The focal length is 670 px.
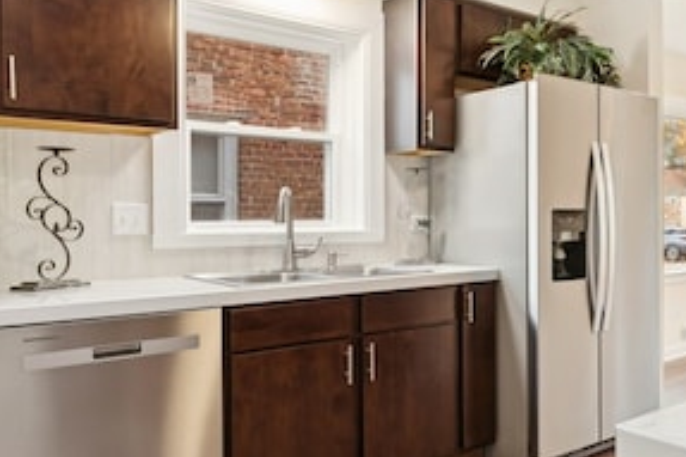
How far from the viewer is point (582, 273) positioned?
10.1ft

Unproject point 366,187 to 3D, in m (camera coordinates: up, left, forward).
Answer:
(0.21, -0.15, 3.48)

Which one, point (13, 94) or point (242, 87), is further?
point (242, 87)

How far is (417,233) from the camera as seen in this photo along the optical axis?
143 inches

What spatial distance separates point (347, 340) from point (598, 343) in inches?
50.5

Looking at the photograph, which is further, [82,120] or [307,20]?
[307,20]

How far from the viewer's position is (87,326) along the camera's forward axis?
2.23 metres

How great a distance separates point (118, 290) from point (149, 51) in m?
0.86

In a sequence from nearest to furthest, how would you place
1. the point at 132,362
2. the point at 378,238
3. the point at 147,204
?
the point at 132,362, the point at 147,204, the point at 378,238

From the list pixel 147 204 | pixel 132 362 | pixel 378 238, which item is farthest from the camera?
pixel 378 238

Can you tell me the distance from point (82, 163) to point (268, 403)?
45.9 inches

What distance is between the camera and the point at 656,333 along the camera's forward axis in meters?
3.36

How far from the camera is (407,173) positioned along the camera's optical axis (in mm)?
3608

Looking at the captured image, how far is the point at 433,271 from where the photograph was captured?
9.95ft

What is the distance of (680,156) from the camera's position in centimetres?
535

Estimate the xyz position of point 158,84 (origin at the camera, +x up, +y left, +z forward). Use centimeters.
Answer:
(53, 64, 266)

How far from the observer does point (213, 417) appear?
2.45 m

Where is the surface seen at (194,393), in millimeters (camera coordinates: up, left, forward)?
(-543, 458, 2410)

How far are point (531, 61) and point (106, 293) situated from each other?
83.9 inches

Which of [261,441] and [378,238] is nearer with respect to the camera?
[261,441]

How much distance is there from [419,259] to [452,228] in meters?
0.27

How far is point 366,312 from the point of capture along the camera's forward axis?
2.77 metres

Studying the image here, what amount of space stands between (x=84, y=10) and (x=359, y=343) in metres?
1.54
